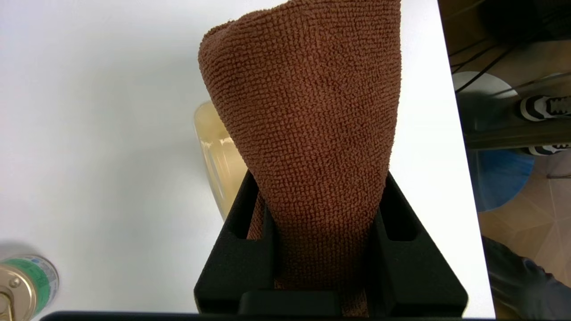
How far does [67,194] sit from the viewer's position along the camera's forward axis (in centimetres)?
29.2

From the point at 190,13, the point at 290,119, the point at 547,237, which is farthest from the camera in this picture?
the point at 547,237

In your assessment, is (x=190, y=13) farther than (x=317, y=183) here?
Yes

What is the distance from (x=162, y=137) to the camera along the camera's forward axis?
1.011ft

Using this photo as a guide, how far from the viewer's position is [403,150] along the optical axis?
0.354 meters

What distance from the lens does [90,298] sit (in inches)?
11.50

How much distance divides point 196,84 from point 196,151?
73 mm

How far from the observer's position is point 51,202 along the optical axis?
0.949 feet

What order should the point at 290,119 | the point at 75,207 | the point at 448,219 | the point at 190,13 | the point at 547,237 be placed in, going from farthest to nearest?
the point at 547,237
the point at 448,219
the point at 190,13
the point at 75,207
the point at 290,119

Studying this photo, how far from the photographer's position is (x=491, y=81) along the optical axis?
1205 mm

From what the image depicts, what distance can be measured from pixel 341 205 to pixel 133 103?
0.298 m

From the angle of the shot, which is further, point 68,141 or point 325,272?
point 68,141

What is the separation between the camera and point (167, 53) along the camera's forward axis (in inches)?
12.28

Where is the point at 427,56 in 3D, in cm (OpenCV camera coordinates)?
(17.7, -13.5, 36.5)

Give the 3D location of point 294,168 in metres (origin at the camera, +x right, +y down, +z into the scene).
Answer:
(0.002, 0.002, 0.074)

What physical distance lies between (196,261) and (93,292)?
10.5 cm

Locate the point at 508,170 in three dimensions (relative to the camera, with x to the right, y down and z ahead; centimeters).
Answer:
(93.4, 3.3, 121.3)

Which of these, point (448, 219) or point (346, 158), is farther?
point (448, 219)

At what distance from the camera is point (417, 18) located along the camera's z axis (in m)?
0.365

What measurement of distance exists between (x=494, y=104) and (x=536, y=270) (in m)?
0.782

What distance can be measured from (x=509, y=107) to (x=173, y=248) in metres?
1.436

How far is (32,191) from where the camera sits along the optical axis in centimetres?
28.7

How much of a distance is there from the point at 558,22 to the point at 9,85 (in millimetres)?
1550
